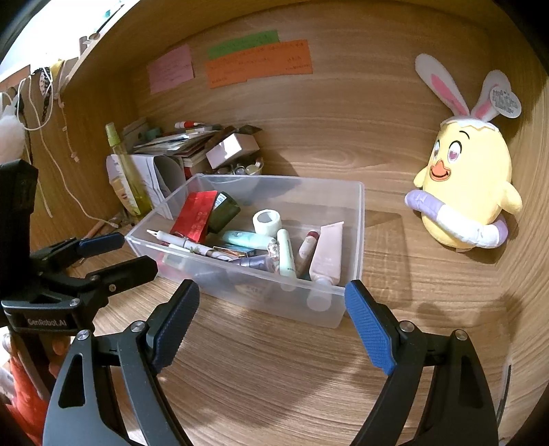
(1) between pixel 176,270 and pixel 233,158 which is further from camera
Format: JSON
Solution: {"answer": "pixel 233,158"}
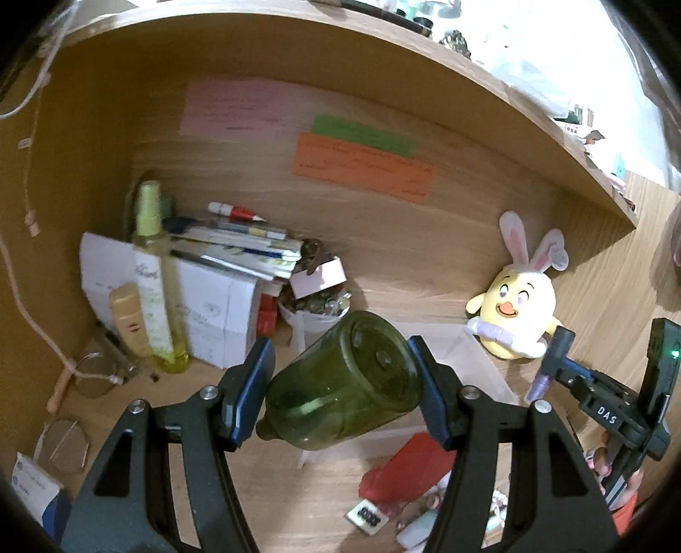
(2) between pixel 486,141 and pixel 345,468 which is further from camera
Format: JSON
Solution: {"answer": "pixel 486,141"}
